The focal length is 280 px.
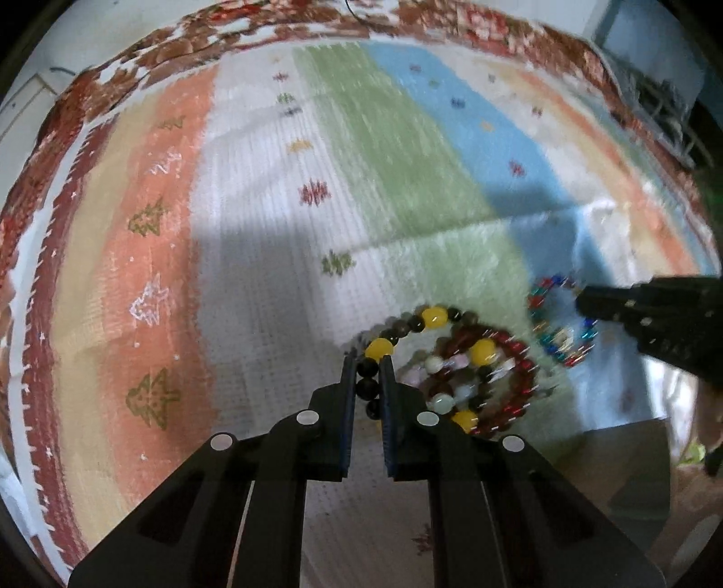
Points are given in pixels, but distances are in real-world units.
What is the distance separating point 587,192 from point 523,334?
0.720 ft

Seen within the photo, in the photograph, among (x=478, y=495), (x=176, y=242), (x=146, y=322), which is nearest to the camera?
(x=478, y=495)

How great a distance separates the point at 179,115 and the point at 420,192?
29.6 cm

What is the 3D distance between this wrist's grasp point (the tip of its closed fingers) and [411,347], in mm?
35

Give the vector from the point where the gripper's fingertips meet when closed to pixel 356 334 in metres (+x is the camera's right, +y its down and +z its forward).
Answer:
(-0.005, -0.015, 0.020)

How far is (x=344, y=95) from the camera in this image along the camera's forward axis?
0.239 meters

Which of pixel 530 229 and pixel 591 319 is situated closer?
pixel 591 319

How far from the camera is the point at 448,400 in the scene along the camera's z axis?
0.429 ft

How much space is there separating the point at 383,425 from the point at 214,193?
19.2 cm

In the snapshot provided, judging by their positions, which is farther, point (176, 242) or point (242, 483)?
point (176, 242)

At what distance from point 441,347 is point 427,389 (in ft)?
0.086

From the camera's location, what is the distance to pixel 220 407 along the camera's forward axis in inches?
4.96

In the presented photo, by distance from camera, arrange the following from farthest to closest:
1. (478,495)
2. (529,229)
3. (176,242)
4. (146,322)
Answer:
(529,229), (176,242), (146,322), (478,495)

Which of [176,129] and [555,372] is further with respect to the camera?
[176,129]

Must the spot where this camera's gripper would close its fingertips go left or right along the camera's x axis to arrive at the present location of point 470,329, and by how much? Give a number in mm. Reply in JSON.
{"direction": "right", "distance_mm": 62}

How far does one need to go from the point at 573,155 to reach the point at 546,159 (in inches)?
3.08

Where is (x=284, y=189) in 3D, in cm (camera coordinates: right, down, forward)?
(-5.8, -7.8, 18.2)

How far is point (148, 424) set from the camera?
114 mm

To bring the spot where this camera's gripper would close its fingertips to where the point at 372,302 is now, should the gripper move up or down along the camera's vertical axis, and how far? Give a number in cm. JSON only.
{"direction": "up", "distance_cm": 3.3}

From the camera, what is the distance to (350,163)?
0.648 ft

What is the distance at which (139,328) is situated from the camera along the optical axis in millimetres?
136

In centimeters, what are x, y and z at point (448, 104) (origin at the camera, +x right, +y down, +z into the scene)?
(9.5, -22.2, 25.1)

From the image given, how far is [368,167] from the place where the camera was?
19.7cm

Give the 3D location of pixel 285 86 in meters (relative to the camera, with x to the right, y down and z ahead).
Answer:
(-0.093, -0.246, 0.243)

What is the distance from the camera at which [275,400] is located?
13.2 centimetres

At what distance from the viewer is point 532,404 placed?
0.479ft

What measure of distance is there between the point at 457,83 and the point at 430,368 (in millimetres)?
371
